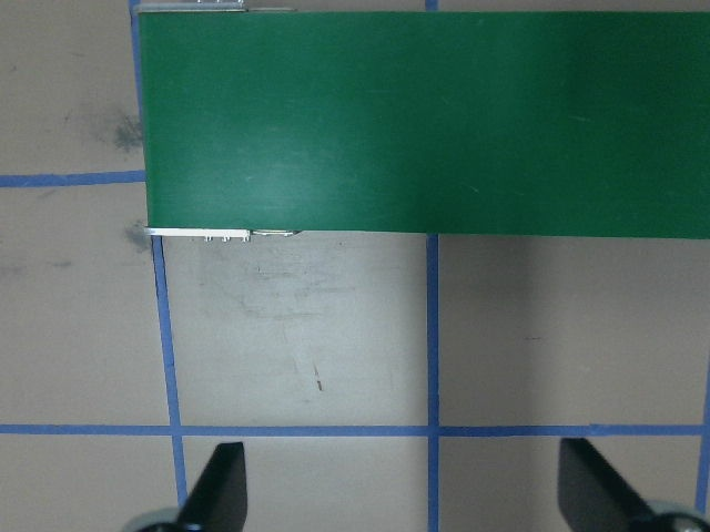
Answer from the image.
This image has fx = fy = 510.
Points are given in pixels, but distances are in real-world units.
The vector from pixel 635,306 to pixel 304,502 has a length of 349 mm.
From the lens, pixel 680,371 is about 445 mm away.
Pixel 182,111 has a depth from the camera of 368 mm.
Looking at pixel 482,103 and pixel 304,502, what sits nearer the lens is pixel 482,103.
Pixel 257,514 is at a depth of 493 mm.
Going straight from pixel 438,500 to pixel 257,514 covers 173 mm.
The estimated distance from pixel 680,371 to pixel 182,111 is 461 mm.
